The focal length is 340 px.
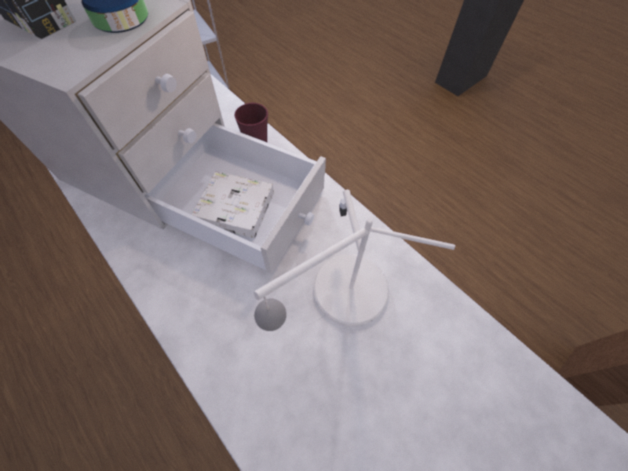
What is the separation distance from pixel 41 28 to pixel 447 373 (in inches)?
33.08

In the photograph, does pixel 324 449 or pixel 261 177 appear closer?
pixel 324 449

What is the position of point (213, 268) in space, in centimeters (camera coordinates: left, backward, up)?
(20.4, -69.6, -6.7)

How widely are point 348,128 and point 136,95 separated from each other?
149.3 cm

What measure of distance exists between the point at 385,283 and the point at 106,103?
553mm

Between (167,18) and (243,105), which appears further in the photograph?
(243,105)

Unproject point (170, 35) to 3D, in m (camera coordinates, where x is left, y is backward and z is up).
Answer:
(0.229, -0.545, 0.319)

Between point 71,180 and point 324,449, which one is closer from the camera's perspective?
point 324,449

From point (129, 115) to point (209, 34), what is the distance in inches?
60.93

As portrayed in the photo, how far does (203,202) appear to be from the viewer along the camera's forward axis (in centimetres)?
72.4

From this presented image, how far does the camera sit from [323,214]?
76.6 cm

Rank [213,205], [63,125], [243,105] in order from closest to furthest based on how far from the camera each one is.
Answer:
[63,125] < [213,205] < [243,105]

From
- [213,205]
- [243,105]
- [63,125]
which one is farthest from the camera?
[243,105]

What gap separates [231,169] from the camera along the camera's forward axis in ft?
2.679

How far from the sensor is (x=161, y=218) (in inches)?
28.74

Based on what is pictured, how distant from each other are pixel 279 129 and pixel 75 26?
1396 mm

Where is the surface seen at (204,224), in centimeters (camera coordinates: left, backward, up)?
(20.6, -64.1, 2.0)

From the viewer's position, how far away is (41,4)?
1.591 feet

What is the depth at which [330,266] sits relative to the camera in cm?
68.5

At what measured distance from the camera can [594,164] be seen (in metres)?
1.781

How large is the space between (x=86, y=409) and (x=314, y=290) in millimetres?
1062

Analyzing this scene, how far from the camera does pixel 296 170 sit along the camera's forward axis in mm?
769

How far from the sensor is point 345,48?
228.7 centimetres
